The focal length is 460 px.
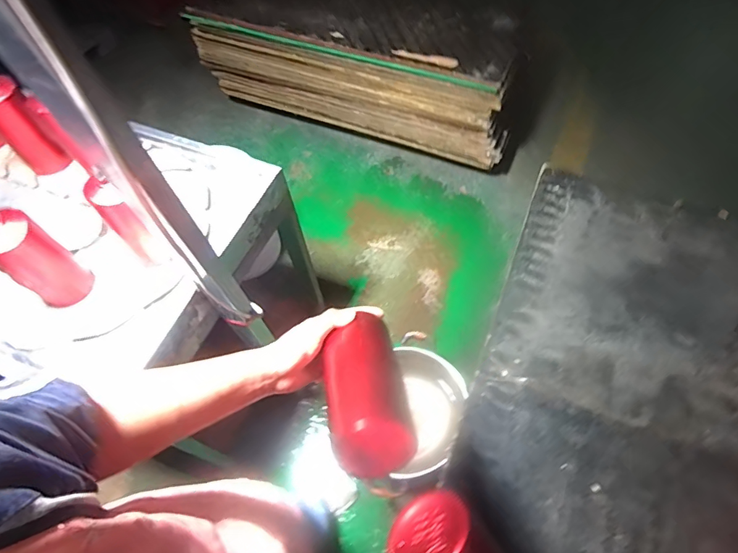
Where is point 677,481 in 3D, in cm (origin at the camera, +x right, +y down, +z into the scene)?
(53.9, 35.7, 75.1)

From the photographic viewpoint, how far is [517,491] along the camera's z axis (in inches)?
30.30

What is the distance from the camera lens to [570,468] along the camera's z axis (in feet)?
2.537

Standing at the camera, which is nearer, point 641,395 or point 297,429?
point 641,395

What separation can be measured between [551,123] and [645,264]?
1176 mm

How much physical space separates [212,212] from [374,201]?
91.8cm

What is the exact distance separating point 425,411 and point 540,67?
1.604m

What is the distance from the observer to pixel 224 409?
0.510 m

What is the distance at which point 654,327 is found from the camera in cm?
88.9

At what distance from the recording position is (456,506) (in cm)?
40.6

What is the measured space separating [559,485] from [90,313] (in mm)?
869

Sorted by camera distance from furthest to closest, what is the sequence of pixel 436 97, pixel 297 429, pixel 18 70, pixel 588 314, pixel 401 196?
1. pixel 401 196
2. pixel 436 97
3. pixel 297 429
4. pixel 588 314
5. pixel 18 70

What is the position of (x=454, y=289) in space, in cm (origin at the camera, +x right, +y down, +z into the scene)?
(31.1, 4.7, 164.0)

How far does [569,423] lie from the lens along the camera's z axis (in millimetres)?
816

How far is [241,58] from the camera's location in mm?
1780

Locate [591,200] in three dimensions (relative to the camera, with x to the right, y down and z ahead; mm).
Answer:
(544, -187, 1071)

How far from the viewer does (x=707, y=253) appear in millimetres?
952

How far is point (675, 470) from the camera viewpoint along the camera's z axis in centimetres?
76.0

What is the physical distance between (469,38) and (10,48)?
1548 mm

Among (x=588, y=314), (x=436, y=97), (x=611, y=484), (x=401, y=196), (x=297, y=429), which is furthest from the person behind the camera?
(x=401, y=196)

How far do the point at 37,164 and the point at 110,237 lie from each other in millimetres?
238

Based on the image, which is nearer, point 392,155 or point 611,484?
point 611,484

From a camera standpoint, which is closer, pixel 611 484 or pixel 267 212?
pixel 611 484
